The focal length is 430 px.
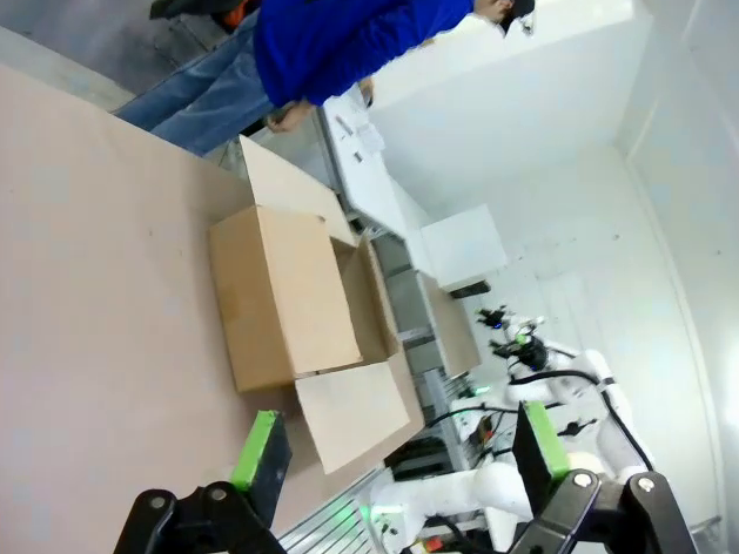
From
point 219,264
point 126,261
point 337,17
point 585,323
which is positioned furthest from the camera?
point 585,323

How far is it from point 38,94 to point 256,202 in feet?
1.133

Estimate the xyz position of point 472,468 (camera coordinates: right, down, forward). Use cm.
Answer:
(53.1, 98.3, 199.0)

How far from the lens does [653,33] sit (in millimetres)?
1743

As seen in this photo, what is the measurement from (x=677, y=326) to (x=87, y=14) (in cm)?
404.7

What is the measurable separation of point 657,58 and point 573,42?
0.600 meters

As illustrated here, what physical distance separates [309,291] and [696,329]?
129.34 inches

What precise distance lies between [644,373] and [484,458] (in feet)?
5.234

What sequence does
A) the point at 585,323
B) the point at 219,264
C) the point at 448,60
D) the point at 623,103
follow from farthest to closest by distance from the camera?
the point at 585,323 > the point at 623,103 > the point at 448,60 > the point at 219,264

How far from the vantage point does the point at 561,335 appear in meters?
3.086

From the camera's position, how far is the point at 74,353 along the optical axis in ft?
1.133

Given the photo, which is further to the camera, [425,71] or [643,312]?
[643,312]

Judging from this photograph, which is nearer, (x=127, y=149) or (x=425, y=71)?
(x=127, y=149)

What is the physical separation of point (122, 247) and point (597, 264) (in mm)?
3316

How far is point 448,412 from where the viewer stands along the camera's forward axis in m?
1.993

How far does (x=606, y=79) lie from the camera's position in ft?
7.091

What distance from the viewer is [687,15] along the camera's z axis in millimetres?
1364

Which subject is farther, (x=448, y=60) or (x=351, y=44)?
(x=448, y=60)

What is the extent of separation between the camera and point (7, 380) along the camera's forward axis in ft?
0.873

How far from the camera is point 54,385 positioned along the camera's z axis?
1.024 feet

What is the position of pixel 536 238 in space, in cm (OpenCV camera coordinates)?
(134.6, -31.2, 325.6)

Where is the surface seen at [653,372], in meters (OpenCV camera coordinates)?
(2.197, 0.730, 2.721)

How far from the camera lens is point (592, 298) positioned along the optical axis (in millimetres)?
3011
